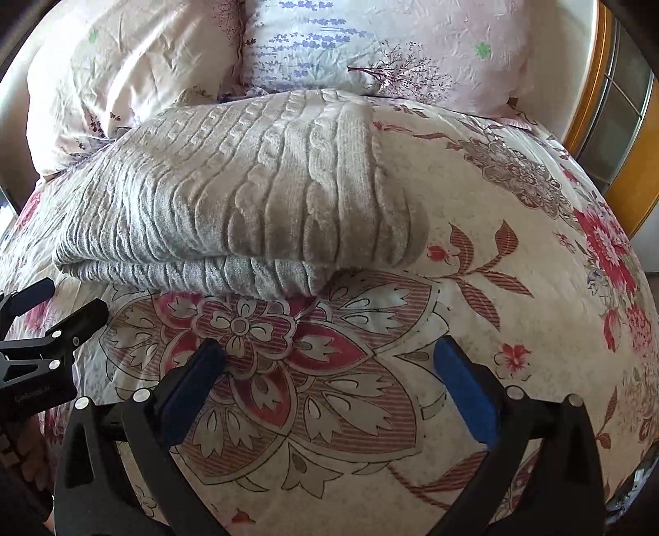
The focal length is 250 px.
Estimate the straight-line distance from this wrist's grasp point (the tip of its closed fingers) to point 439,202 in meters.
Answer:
0.105

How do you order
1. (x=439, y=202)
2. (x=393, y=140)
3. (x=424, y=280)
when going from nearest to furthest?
(x=424, y=280), (x=439, y=202), (x=393, y=140)

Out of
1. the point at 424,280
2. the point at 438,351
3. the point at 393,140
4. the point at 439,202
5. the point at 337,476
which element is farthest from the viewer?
the point at 393,140

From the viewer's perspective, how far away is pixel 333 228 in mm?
80

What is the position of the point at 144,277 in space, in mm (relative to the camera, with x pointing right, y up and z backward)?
(-98, -4, -107)

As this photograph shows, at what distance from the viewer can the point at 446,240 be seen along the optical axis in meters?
0.130

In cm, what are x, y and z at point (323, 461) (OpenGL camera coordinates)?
(-0.3, -7.4, -7.6)

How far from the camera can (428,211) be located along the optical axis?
141 millimetres

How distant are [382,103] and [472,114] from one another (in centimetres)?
13.5

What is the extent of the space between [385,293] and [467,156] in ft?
0.507

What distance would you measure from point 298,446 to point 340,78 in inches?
14.01

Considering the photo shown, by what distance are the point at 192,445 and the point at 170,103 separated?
0.361m

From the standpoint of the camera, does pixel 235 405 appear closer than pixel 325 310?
Yes

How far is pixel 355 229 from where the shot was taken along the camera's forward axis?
0.263ft

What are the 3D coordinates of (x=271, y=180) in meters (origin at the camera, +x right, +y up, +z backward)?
(-0.022, 0.033, -0.089)

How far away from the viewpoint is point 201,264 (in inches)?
3.94

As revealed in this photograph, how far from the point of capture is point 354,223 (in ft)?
0.261

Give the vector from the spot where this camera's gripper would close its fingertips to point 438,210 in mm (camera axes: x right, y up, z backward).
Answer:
(64, 72, -12)

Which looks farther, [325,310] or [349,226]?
[325,310]

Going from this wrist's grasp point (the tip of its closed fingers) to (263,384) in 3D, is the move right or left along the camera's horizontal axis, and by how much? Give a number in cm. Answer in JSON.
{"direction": "left", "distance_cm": 2.9}

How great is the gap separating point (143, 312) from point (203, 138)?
4.03 inches

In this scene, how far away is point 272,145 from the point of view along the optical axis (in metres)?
0.105

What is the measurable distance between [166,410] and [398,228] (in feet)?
0.312

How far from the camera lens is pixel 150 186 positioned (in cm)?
8.6

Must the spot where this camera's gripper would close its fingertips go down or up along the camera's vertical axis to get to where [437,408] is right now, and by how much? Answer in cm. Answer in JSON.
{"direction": "down", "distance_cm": 2.1}

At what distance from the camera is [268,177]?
9.0 cm

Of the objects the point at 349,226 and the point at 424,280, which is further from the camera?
the point at 424,280
